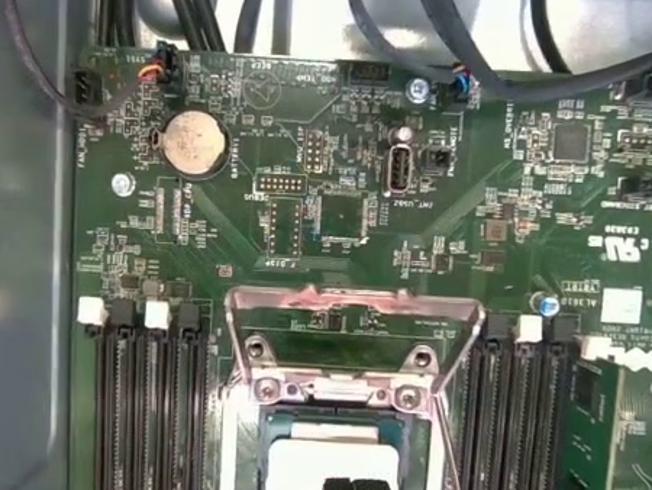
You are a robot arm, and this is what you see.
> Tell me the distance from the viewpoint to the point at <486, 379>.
7.6 inches
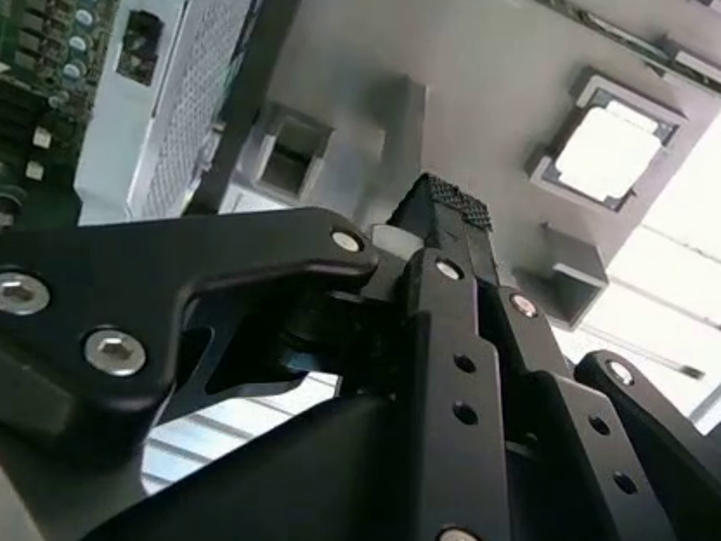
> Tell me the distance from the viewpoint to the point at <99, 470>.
2.9 inches
